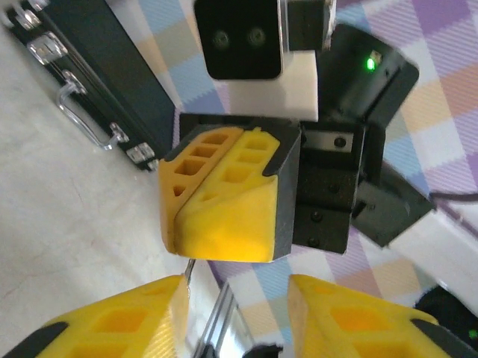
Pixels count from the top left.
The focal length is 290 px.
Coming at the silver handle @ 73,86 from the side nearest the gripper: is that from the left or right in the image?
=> right
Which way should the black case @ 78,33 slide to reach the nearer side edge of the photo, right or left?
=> left
